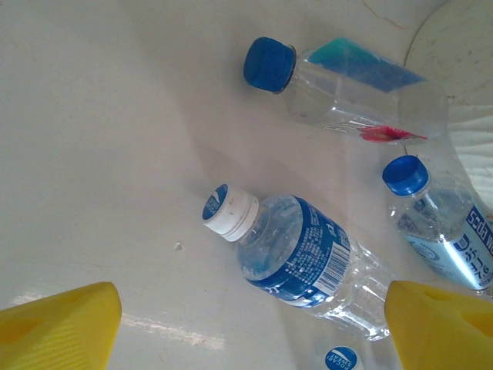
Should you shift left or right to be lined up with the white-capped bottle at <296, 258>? Right
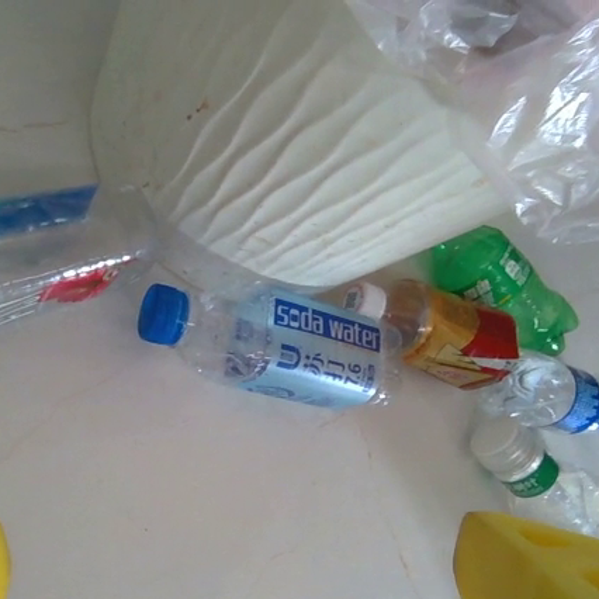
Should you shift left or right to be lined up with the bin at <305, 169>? Right
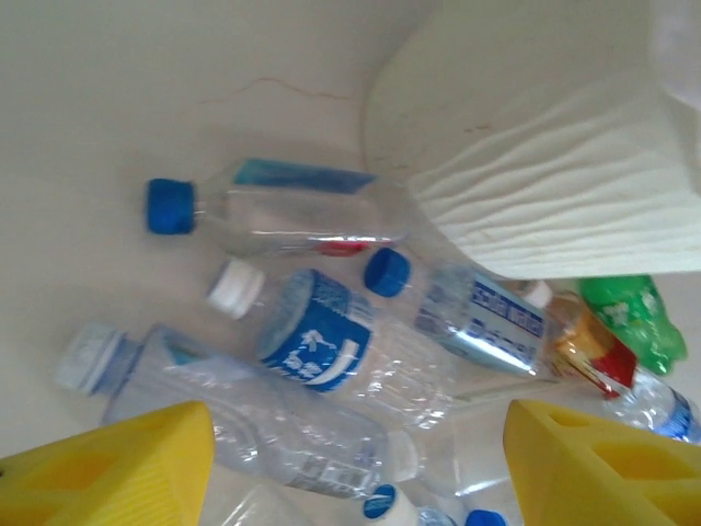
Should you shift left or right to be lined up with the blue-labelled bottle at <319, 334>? Left
